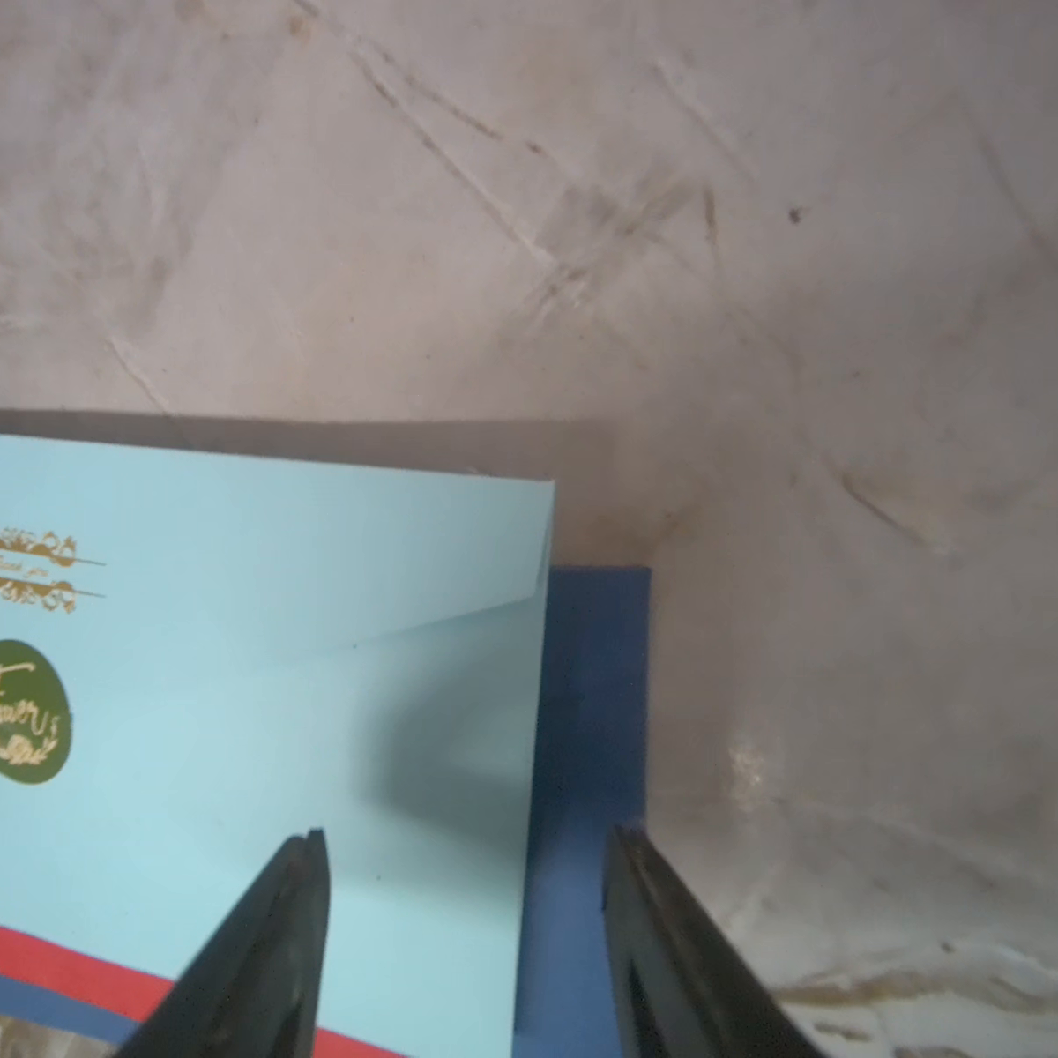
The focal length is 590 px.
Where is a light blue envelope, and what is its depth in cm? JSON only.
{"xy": [281, 622], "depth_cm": 11.3}
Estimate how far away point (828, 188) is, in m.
0.092
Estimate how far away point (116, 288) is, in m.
0.119
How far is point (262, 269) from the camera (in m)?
0.113
